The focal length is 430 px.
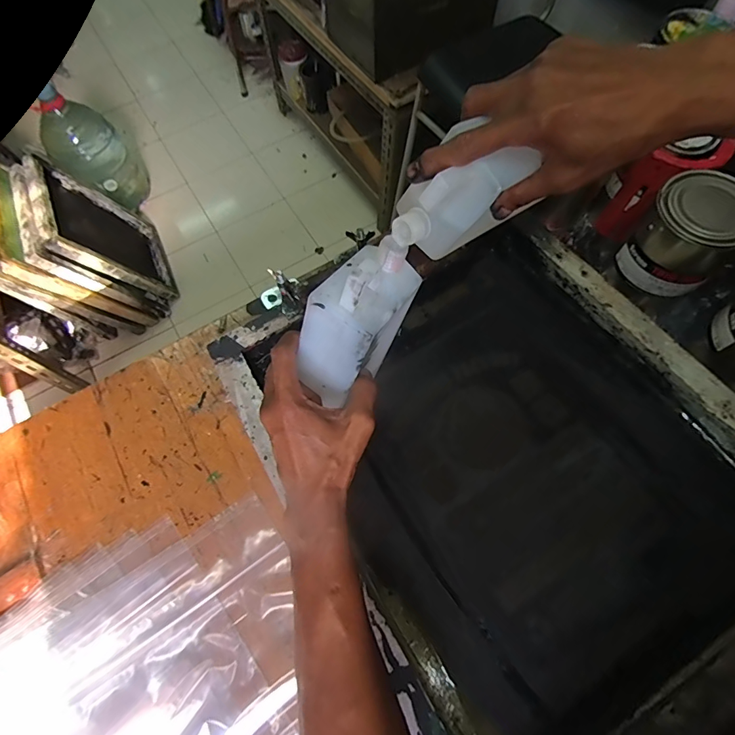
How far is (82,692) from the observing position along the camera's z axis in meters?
0.418

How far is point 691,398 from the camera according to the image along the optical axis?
18.73 inches

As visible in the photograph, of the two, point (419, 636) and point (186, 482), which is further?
point (186, 482)

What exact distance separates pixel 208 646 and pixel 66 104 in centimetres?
155.6

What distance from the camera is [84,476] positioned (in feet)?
1.692

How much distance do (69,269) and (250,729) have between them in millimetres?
1180

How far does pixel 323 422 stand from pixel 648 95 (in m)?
0.295

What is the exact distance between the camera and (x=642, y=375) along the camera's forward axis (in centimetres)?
50.9

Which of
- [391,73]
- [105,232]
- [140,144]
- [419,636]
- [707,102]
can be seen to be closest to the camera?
[707,102]

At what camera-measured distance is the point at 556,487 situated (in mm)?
485

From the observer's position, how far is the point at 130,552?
480mm

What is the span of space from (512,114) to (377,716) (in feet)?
1.258

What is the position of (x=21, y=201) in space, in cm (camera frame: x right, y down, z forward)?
(-89.9, -43.3, 111.8)

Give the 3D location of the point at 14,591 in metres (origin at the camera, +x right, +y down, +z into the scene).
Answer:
(-0.378, 0.240, 0.461)

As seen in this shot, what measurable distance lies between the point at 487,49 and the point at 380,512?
1074 mm

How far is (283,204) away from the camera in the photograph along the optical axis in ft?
5.141

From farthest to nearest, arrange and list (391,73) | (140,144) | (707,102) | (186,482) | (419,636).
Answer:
(140,144) → (391,73) → (186,482) → (419,636) → (707,102)

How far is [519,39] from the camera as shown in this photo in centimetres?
96.7

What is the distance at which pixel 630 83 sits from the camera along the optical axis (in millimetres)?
247

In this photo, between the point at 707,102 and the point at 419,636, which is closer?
the point at 707,102

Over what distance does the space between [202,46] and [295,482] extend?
7.313 ft

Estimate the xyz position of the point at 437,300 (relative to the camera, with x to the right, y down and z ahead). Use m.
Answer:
(0.096, -0.092, 0.587)

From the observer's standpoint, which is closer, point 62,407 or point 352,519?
point 352,519
